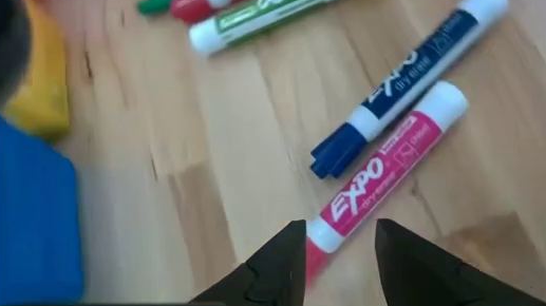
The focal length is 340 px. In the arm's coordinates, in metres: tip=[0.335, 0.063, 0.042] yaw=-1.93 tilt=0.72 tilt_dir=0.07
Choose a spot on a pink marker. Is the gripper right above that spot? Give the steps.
Pink marker: pixel (383, 179)
Spot straight below the gripper: (375, 250)
Gap right in the picture ~ 0.008 m
Gap up in the picture ~ 0.029 m
Picture right, in the arm's axes = (cos(yaw), sin(yaw)) = (cos(-1.93), sin(-1.93)) = (-0.352, -0.936)
Picture up, in the arm's axes = (-sin(yaw), cos(yaw)) = (0.936, -0.352)
Move = gap right * picture right + gap up * picture up = 0.008 * (-0.352, -0.936) + 0.029 * (0.936, -0.352) = (0.024, -0.018) m
Goal = tip + move = (0.335, 0.063) + (0.024, -0.018) = (0.359, 0.045) m
Distance to move = sqrt(0.024**2 + (-0.018)**2) = 0.030 m
Lined up (within 0.02 m)? 0.030 >= 0.02, so no
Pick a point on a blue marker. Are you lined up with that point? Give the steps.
Blue marker: pixel (416, 74)
Spot straight below the gripper: (375, 250)
Gap right in the picture ~ 0.027 m
Gap up in the picture ~ 0.077 m
Picture right, in the arm's axes = (cos(yaw), sin(yaw)) = (cos(-1.93), sin(-1.93)) = (-0.352, -0.936)
Picture up, in the arm's axes = (-sin(yaw), cos(yaw)) = (0.936, -0.352)
Move = gap right * picture right + gap up * picture up = 0.027 * (-0.352, -0.936) + 0.077 * (0.936, -0.352) = (0.063, -0.052) m
Goal = tip + move = (0.335, 0.063) + (0.063, -0.052) = (0.398, 0.011) m
Distance to move = sqrt(0.063**2 + (-0.052)**2) = 0.082 m
Lined up (within 0.02 m)? 0.082 >= 0.02, so no
